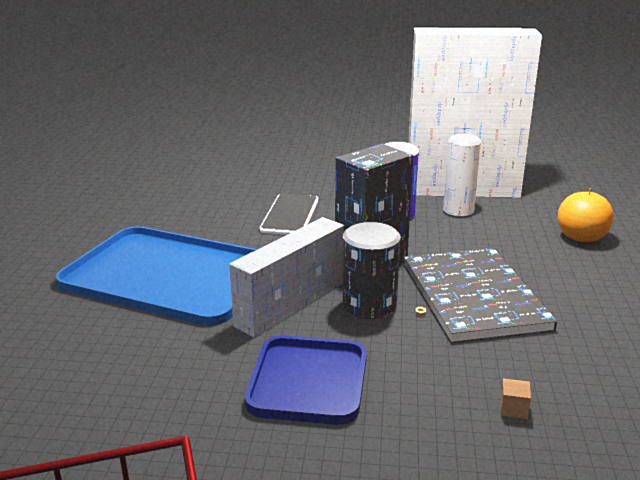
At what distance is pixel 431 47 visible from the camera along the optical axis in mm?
1199

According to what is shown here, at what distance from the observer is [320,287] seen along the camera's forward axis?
39.28 inches

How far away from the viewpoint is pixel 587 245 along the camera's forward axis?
1142 mm

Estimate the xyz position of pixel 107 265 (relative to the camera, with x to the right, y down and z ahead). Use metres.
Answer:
(-0.318, 0.038, 1.085)

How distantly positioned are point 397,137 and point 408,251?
0.544 m

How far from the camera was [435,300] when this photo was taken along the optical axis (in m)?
0.969

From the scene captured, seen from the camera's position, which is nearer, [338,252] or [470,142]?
[338,252]

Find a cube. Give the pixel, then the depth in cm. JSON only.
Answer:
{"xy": [515, 398], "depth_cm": 77.2}

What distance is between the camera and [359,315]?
953mm

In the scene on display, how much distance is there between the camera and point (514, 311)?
0.944 m

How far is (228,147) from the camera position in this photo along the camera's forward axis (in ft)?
5.113

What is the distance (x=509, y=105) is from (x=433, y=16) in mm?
1860

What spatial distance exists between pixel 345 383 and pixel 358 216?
10.65 inches

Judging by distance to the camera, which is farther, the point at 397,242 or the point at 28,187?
the point at 28,187

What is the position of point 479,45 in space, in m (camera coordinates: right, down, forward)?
(0.262, -0.320, 1.193)

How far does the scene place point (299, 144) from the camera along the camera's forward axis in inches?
61.94

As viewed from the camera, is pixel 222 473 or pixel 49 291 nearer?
pixel 222 473

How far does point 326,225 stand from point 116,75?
135.8 centimetres
